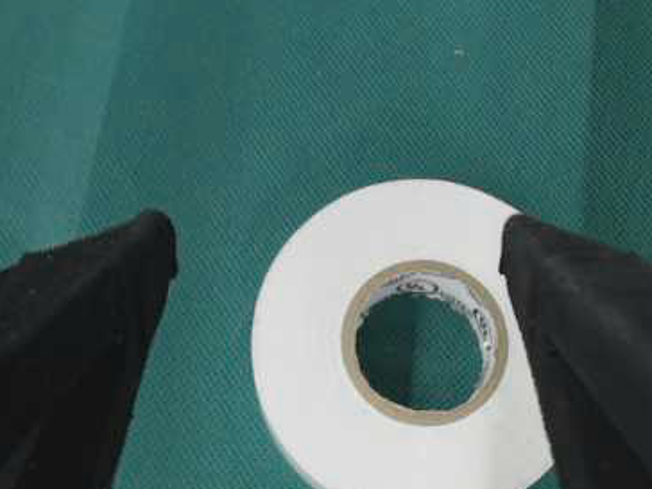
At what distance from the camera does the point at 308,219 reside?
0.927 feet

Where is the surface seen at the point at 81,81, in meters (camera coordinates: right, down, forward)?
(-0.061, -0.041, 0.293)

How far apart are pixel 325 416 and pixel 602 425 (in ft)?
0.421

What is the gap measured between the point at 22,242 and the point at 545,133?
131 millimetres

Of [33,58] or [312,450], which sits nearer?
[312,450]

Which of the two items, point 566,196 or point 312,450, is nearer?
point 312,450

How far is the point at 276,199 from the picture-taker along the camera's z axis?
0.284 m

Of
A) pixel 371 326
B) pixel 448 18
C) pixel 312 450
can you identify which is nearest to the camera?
pixel 312 450

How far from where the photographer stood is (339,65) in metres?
0.296

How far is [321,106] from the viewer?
292 millimetres

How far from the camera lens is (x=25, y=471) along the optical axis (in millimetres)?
124

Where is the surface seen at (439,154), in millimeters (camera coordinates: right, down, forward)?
(28, -22, 289)

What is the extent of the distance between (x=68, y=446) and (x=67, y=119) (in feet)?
0.575

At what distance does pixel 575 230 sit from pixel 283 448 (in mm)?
91

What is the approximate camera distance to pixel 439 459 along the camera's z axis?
248 mm

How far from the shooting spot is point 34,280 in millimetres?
119

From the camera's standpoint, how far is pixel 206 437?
26.6 cm

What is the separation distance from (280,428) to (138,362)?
0.112 meters

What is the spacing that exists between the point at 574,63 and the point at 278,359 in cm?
11.2

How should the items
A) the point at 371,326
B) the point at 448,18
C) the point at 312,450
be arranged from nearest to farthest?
1. the point at 312,450
2. the point at 371,326
3. the point at 448,18

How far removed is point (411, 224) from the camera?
10.42 inches

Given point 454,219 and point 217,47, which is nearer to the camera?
point 454,219

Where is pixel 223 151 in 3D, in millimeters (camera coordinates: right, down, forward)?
(-25, -23, 288)
